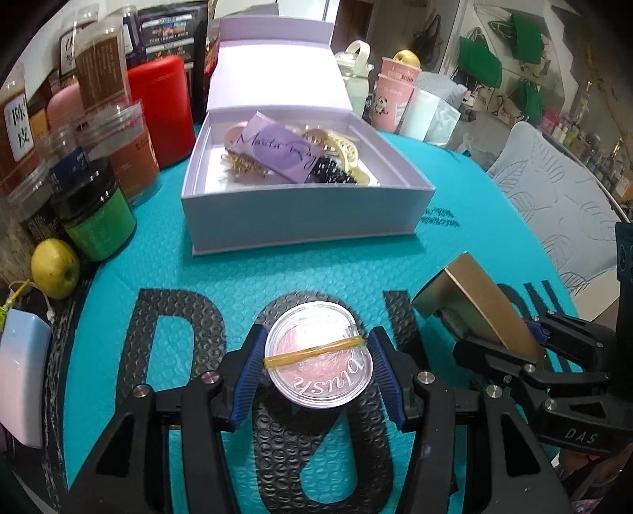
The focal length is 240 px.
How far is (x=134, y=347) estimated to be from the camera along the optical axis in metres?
0.130

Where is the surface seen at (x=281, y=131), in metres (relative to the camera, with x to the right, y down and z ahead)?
(-0.037, -0.149, 0.235)

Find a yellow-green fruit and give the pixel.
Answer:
(55, 269)

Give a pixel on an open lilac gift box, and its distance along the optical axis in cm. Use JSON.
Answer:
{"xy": [300, 213], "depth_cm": 18.8}

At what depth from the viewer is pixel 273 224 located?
18.9cm

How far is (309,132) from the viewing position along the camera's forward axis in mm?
277

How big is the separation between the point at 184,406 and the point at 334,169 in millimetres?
248

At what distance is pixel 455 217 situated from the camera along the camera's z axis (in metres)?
0.288

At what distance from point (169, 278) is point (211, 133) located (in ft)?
0.798

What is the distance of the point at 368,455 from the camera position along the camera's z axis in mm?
114

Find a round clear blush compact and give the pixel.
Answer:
[319, 359]

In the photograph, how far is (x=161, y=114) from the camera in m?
0.209

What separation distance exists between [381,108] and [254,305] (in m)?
0.491

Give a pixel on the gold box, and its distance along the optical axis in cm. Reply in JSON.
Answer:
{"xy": [479, 292], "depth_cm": 11.9}

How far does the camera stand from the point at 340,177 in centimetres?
24.5

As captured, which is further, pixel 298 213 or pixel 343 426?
pixel 298 213

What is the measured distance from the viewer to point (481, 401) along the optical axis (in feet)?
0.204

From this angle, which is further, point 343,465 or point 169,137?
point 169,137

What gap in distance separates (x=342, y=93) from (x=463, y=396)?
1.399 ft

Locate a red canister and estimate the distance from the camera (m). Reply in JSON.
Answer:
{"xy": [162, 110], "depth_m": 0.208}

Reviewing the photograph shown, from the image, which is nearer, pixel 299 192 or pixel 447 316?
pixel 447 316

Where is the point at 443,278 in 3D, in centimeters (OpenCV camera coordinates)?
(7.4, 0.6, 12.7)
